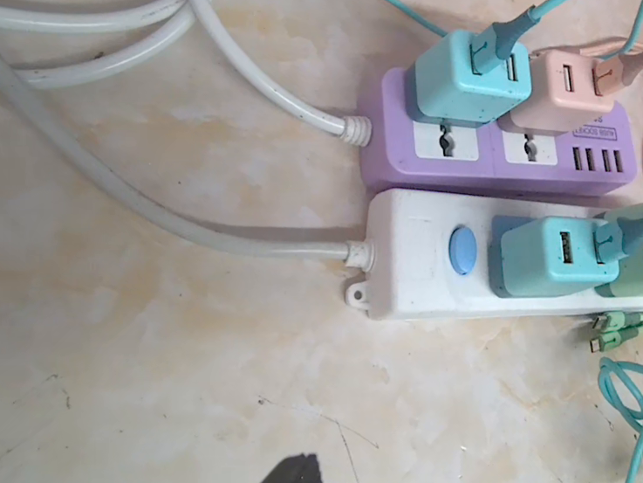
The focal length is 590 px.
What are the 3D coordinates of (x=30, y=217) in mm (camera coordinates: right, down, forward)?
(-96, -11, 249)

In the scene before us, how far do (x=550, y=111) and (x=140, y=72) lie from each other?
17.3 centimetres

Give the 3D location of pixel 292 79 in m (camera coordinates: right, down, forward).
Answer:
(-0.012, -0.071, 0.286)

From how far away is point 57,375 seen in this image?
9.62 inches

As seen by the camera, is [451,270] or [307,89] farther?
[307,89]

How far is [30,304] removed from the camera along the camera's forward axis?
0.25 meters

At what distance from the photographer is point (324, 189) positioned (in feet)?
0.92

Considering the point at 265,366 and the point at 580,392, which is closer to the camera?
the point at 265,366

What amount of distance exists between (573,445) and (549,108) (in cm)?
16.7

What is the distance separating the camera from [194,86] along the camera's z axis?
0.27 m

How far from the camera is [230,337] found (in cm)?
26.0

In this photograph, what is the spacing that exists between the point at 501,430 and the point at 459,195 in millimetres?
110

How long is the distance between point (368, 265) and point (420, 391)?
0.06 meters

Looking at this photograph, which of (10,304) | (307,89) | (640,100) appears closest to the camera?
(10,304)

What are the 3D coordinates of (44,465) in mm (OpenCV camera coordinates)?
(-83, 65, 240)

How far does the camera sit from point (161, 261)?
0.26 metres

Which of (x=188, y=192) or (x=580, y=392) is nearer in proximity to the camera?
(x=188, y=192)

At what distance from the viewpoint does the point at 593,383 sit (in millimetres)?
306

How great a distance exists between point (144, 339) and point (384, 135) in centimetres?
11.6

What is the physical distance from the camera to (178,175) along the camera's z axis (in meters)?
0.27

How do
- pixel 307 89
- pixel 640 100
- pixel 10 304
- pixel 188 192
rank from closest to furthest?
pixel 10 304 < pixel 188 192 < pixel 307 89 < pixel 640 100

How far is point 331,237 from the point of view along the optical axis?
0.28 metres

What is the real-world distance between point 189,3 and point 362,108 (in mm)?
82
